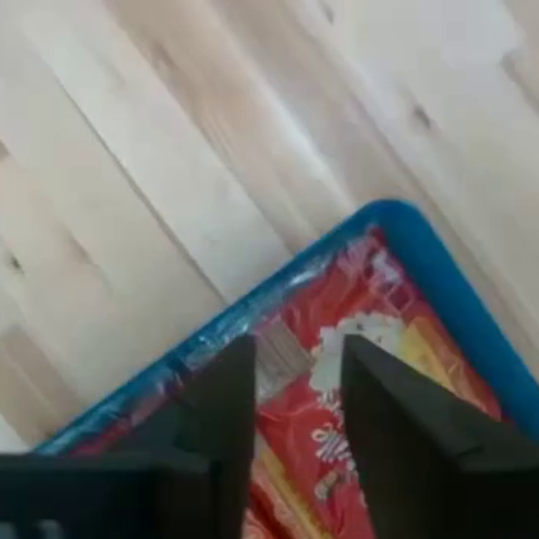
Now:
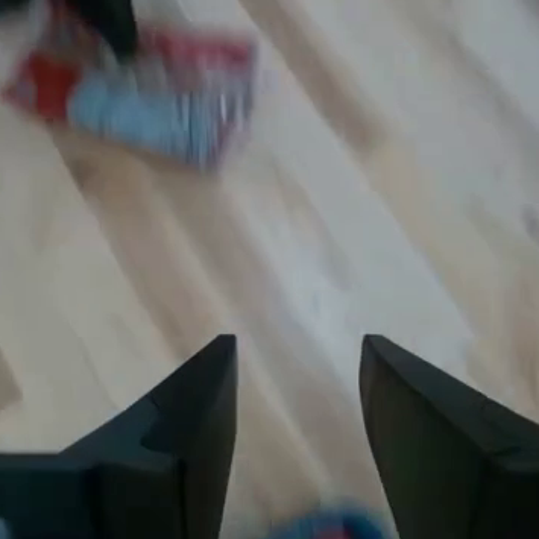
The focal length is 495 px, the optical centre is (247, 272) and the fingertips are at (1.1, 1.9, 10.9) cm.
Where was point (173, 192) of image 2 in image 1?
out of view
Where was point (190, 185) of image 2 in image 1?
out of view
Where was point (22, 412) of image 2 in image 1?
[11, 167]
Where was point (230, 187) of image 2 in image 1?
out of view
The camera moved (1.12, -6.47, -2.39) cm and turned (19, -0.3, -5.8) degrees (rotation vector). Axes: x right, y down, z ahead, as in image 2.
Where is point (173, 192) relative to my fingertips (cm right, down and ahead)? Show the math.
In image 1: out of view, so can't triangulate
Estimated depth: about 34.5 cm
Right of the camera = (x - centre x) * depth / focal length = (173 - 247) * 34.5 / 495 = -5.2 cm
Down from the camera = (y - centre y) * depth / focal length = (192 - 272) * 34.5 / 495 = -5.6 cm
Offset = (right, down, depth) - fingertips = (-5.2, -5.6, 34.5) - (1.1, 1.9, 10.9) = (-6.3, -7.5, 23.6) cm
If I closed now, would that point be between the fingertips? no
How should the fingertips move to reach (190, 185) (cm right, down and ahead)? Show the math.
In image 1: out of view, so can't triangulate
Estimated depth: about 34.7 cm
Right of the camera = (x - centre x) * depth / focal length = (190 - 247) * 34.7 / 495 = -4.0 cm
Down from the camera = (y - centre y) * depth / focal length = (185 - 272) * 34.7 / 495 = -6.1 cm
Offset = (right, down, depth) - fingertips = (-4.0, -6.1, 34.7) - (1.1, 1.9, 10.9) = (-5.1, -8.0, 23.8) cm
If I closed now, would that point be between the fingertips? no
